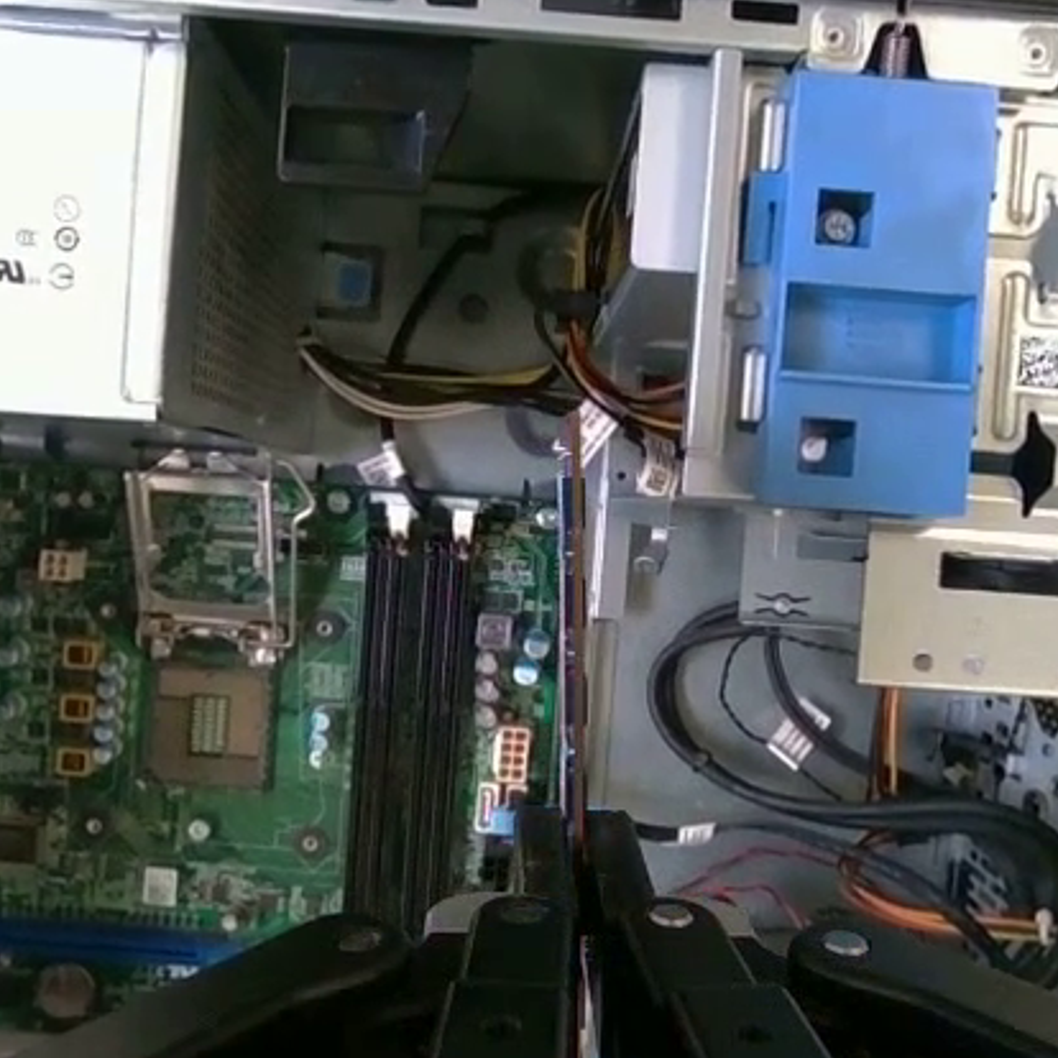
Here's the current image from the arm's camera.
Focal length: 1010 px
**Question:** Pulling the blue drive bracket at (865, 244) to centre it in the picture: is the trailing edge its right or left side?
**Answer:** Right.

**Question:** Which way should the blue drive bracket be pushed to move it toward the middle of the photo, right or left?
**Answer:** Left.

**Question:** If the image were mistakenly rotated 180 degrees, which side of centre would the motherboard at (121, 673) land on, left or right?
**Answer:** Right.

